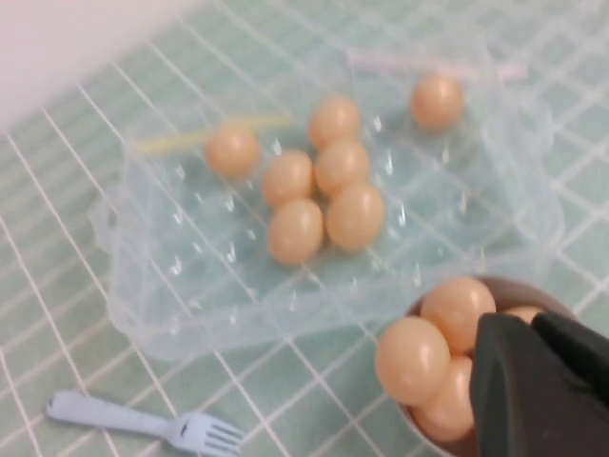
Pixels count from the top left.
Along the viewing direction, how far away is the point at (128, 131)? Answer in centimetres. 61.1 cm.
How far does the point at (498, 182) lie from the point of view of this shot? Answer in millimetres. 459 mm.
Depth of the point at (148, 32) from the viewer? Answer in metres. 0.704 m.
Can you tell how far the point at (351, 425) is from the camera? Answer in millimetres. 379 mm.
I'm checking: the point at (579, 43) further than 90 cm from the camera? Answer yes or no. No.
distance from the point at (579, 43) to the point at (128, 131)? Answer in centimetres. 44.7 cm.
